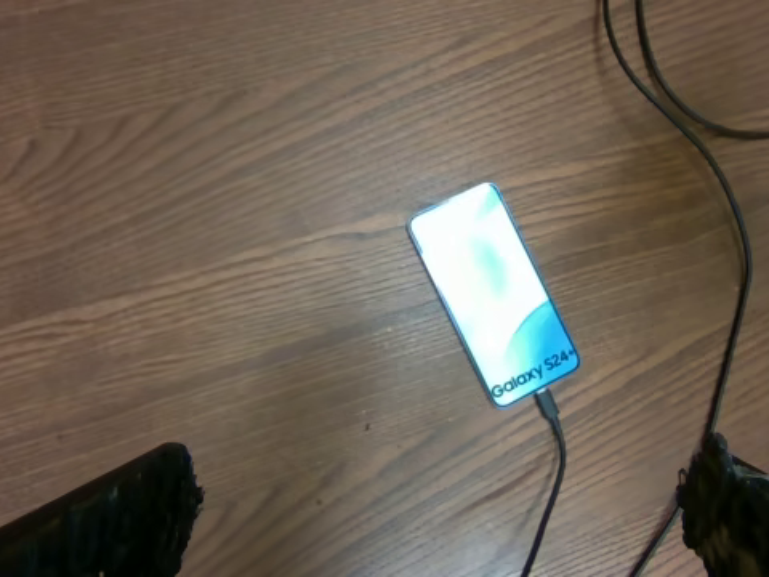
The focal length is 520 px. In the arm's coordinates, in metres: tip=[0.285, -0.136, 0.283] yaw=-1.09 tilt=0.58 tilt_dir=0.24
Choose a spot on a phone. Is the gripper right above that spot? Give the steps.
Phone: pixel (518, 343)
Going straight down, the gripper lands at: (384, 377)
Error right in the picture ≈ 0.098 m
Error up in the picture ≈ 0.026 m
Picture right, in the arm's axes = (cos(yaw), sin(yaw)) = (cos(-1.09), sin(-1.09)) = (0.462, -0.887)
Picture up, in the arm's axes = (-sin(yaw), cos(yaw)) = (0.887, 0.462)
Move = error right · picture right + error up · picture up = 0.098 · (0.462, -0.887) + 0.026 · (0.887, 0.462) = (0.068, -0.075) m
Goal = tip + move = (0.285, -0.136) + (0.068, -0.075) = (0.353, -0.211) m
Distance to move = √(0.068² + (-0.075)²) = 0.101 m
Lined up (within 0.02 m)? 0.101 ≥ 0.02, so no
